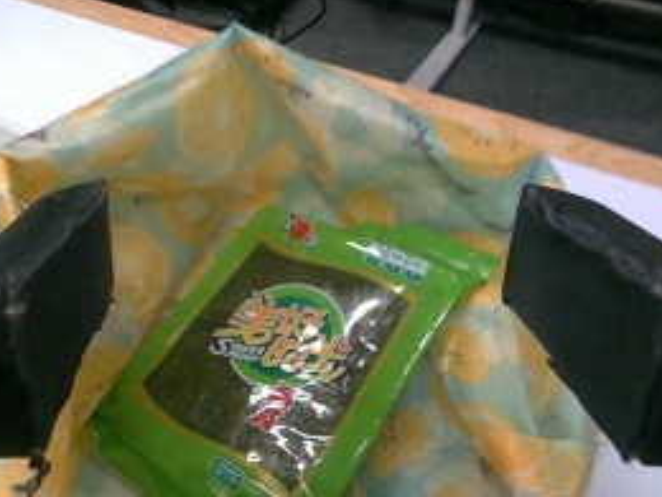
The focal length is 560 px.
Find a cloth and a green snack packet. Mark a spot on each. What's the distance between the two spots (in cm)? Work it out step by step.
Cloth: at (245, 131), depth ≈ 24.2 cm
Green snack packet: at (245, 409), depth ≈ 21.3 cm
Gap in the image plane ≈ 11.0 cm
Depth gap = 24.2 − 21.3 = 2.9 cm
Total distance = √(gap in the image plane² + depth gap²) = √(11.0² + 2.9²) = 11.4 cm
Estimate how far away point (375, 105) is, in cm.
22.2
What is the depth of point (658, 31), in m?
1.648
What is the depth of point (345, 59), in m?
1.628
